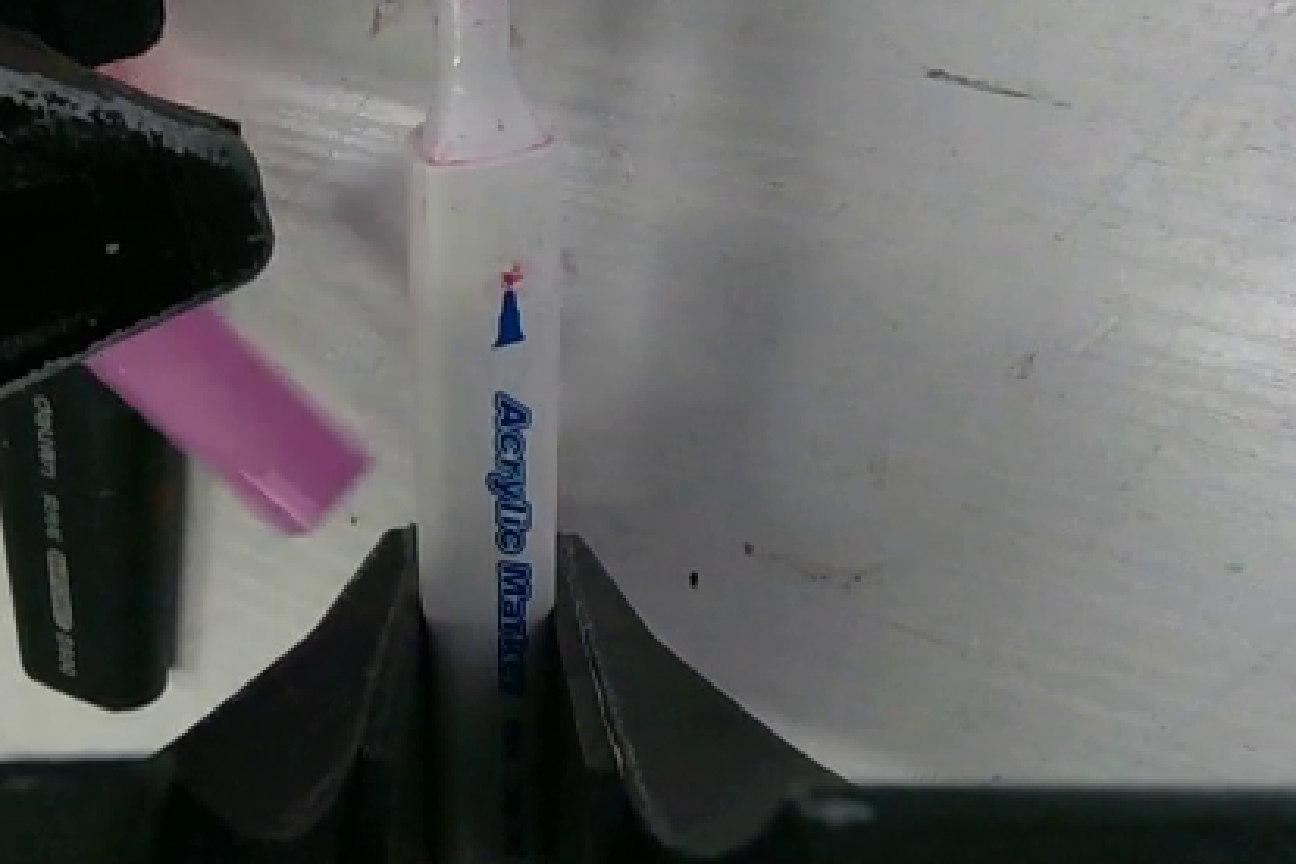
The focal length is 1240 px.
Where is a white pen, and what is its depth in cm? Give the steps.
Position in the image: (486, 158)
Endpoints: (417, 414), (555, 414)
Size in pixels = 555 - 417 = 138 px
Real size ~ 1.1 cm
Distance = focal length * real size / size in pixels = 1240 * 1.1 / 138 = 9.9 cm
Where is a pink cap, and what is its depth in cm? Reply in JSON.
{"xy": [195, 377], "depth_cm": 12.5}
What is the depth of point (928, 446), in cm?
13.4
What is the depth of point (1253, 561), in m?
0.126
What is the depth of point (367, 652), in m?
0.102
